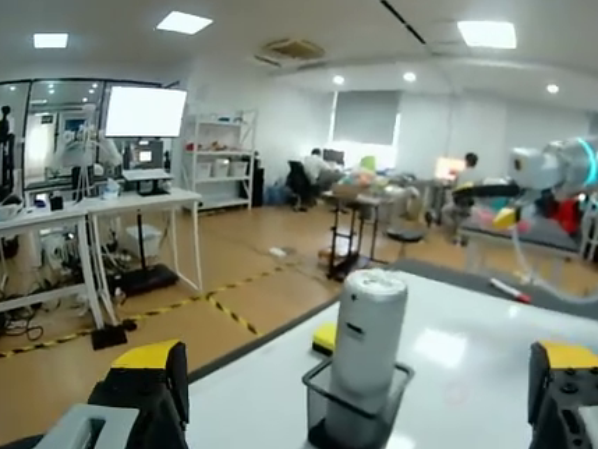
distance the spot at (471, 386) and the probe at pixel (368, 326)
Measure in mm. 270 mm
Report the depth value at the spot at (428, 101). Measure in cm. 435.4 cm
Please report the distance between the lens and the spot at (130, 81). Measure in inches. 174.1 in
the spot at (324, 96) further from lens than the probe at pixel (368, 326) yes
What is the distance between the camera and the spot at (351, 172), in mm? 2391 mm
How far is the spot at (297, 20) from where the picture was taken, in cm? 285.9 cm
